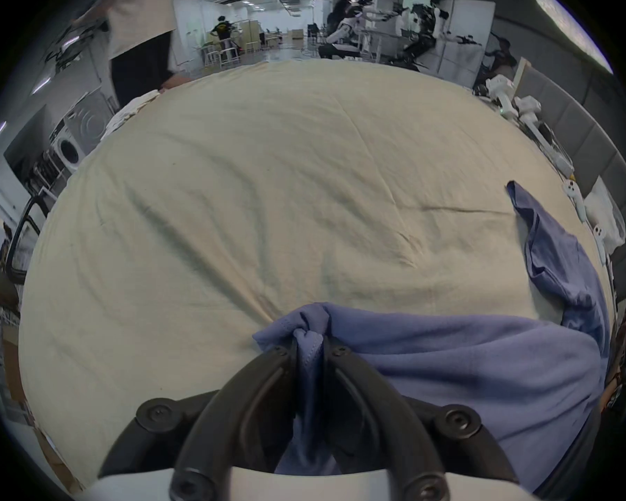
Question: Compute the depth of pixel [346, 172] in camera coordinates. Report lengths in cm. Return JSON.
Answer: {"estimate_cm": 15.1}

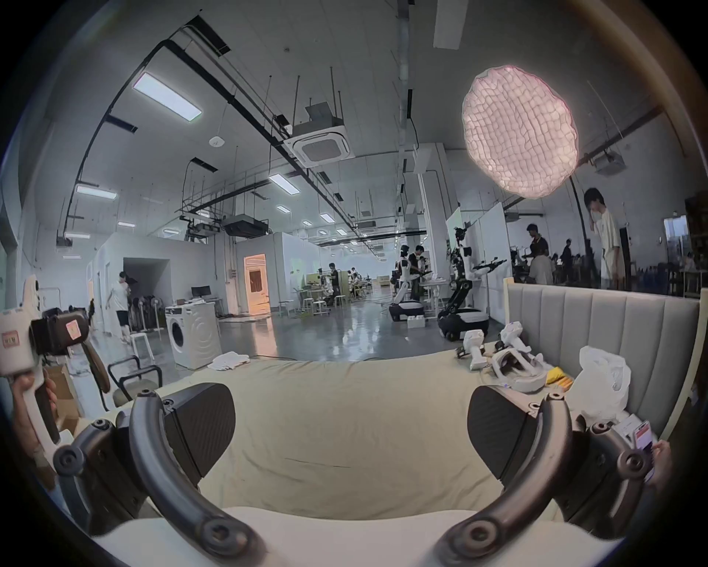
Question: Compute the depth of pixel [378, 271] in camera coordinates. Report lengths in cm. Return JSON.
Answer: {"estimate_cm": 737.4}

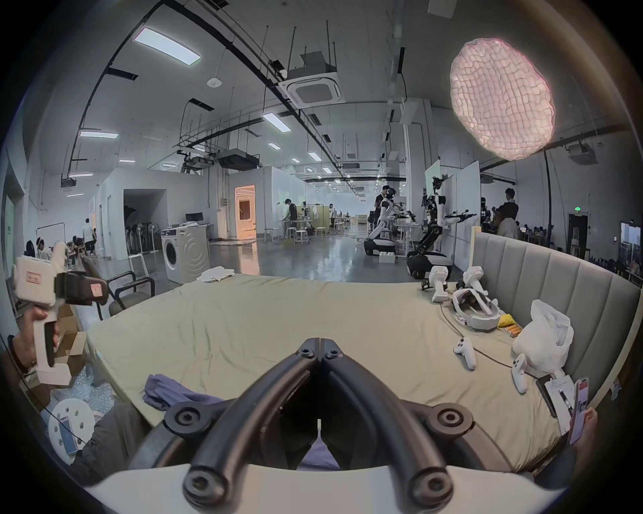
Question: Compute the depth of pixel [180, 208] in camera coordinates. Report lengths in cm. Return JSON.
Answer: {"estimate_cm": 572.5}

